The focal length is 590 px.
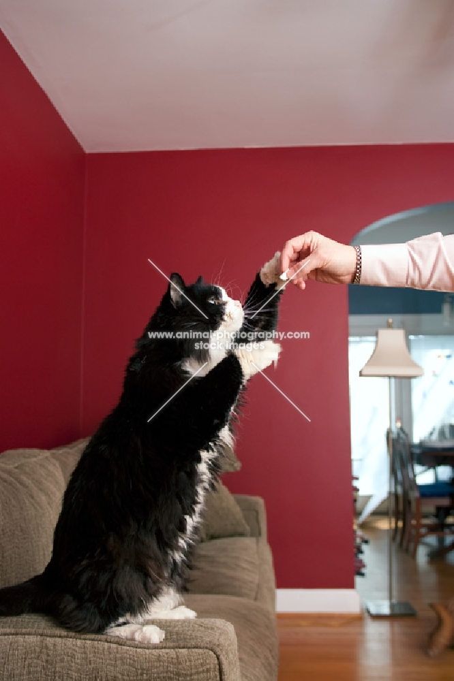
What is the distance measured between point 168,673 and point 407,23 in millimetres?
2548

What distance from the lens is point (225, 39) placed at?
2.59 metres

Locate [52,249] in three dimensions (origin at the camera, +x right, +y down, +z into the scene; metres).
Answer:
(-0.94, -0.49, 3.20)

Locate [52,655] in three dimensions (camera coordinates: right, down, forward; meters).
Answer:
(-0.31, 0.55, 1.04)

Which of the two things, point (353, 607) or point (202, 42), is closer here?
point (202, 42)

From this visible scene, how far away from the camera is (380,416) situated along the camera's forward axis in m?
6.33

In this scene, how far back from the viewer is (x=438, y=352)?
6.22m

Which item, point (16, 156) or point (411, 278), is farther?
point (16, 156)

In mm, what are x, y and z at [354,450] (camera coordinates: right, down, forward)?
(1376, 1185, 6367)

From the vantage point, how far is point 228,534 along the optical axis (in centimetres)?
298

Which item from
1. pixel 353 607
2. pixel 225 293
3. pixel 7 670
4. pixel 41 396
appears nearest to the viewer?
pixel 7 670

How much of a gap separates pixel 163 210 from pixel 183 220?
5.8 inches

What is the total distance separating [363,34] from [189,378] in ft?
6.58

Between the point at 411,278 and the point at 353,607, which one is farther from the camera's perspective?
the point at 353,607

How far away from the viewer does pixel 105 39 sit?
2.57 m

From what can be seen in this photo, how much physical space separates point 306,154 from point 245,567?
2574 mm

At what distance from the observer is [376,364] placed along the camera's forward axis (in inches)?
138

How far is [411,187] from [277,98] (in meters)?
1.14

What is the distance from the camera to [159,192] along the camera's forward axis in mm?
3848

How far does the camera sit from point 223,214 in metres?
3.83

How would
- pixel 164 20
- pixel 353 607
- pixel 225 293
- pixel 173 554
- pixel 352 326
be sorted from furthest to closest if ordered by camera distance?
1. pixel 352 326
2. pixel 353 607
3. pixel 164 20
4. pixel 225 293
5. pixel 173 554

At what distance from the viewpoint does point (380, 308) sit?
20.5 ft

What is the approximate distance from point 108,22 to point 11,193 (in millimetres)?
825
